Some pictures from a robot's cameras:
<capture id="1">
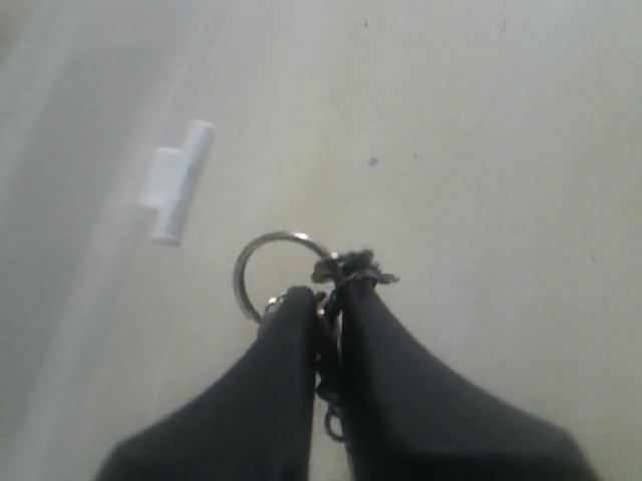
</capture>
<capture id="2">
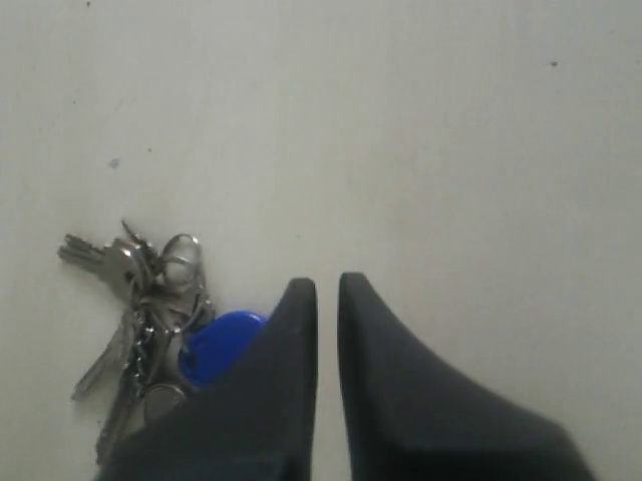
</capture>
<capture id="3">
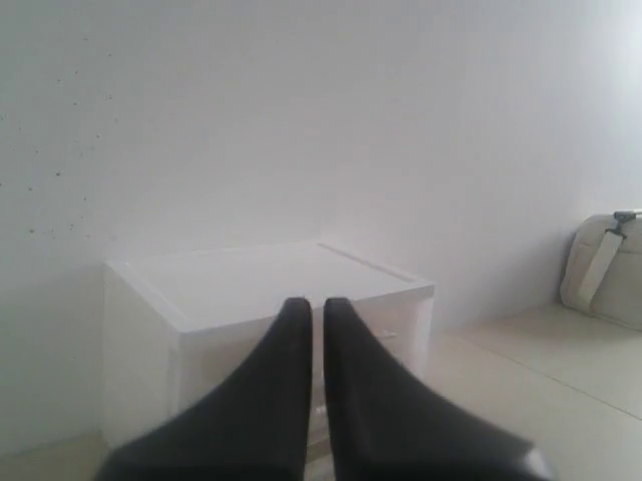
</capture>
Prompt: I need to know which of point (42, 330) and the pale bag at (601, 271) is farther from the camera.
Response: the pale bag at (601, 271)

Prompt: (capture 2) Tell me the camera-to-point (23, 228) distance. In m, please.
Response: 0.218 metres

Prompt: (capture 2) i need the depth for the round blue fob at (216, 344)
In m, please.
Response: 0.170 metres

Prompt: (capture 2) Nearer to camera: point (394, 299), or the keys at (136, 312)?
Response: point (394, 299)

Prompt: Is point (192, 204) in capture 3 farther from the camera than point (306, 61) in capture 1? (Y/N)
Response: Y

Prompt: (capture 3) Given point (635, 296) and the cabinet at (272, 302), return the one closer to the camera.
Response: the cabinet at (272, 302)

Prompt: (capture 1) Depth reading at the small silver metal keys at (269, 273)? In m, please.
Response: 0.211 metres

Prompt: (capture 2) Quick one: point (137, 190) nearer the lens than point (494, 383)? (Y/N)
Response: N

